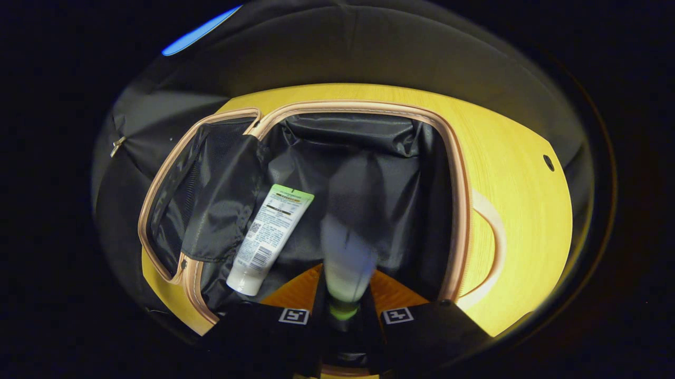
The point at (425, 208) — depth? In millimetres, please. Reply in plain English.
Looking through the camera, the point at (425, 208) is about 154 millimetres away.

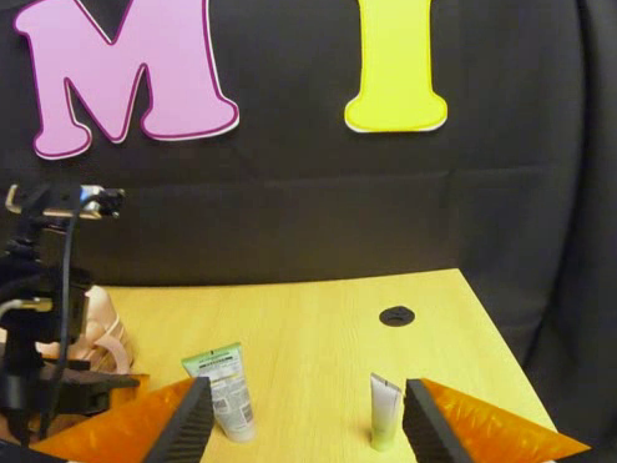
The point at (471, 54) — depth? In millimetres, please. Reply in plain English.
Looking through the camera, the point at (471, 54) is about 537 millimetres away.

